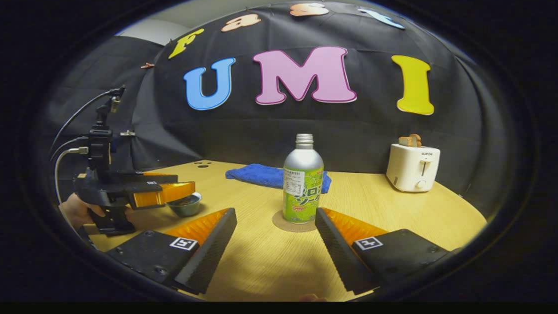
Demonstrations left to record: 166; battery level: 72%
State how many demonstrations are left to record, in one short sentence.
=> There are 166 demonstrations left to record.
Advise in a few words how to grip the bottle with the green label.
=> Grip its body firmly, keeping it upright.
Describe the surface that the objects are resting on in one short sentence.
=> The objects are on a light wooden tabletop.
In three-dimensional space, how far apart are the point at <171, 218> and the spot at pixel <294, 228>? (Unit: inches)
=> 9.6 inches
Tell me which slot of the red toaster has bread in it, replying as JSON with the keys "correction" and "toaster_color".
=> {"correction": "The toaster is not red; it is white, with something brown sticking out of the top.", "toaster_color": "white"}
